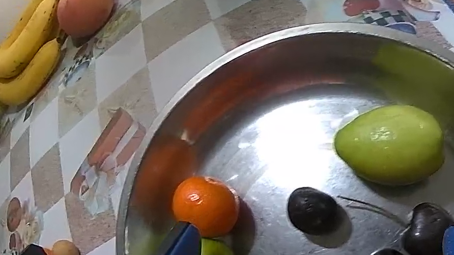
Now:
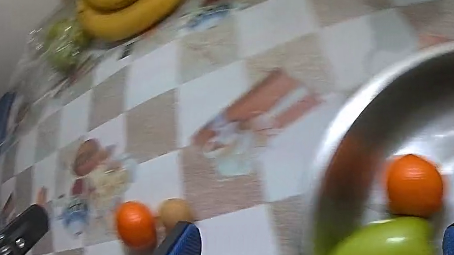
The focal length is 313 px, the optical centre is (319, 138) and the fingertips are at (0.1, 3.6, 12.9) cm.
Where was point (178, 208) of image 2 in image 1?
[63, 248]
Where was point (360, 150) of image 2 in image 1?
[166, 176]
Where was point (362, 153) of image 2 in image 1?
[170, 178]
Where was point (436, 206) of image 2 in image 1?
[227, 225]
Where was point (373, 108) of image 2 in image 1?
[167, 134]
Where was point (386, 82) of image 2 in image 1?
[171, 110]
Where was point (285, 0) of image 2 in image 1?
[127, 40]
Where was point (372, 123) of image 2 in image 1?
[170, 150]
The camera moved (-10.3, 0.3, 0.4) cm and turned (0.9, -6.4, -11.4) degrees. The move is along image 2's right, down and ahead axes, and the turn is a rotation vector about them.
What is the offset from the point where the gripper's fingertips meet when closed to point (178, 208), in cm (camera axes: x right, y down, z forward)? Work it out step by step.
Match in image 1: (63, 248)
Lens distortion: too large to triangulate
Estimated depth: about 19.2 cm
Right of the camera: about -9.5 cm
Down from the camera: about 4.7 cm
Offset = (right, down, depth) - fingertips = (-9.5, 4.7, 19.2) - (0.1, 3.6, 12.9) = (-9.6, 1.1, 6.3) cm
Between the fingers? no
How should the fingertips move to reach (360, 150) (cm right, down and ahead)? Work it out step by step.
Match in image 1: (166, 176)
Lens distortion: too large to triangulate
Estimated depth: about 18.0 cm
Right of the camera = (x - centre x) * depth / focal length = (360 - 319) * 18.0 / 313 = 2.4 cm
Down from the camera = (y - centre y) * depth / focal length = (150 - 138) * 18.0 / 313 = 0.7 cm
Offset = (right, down, depth) - fingertips = (2.4, 0.7, 18.0) - (0.1, 3.6, 12.9) = (2.3, -2.9, 5.1) cm
Between the fingers? no
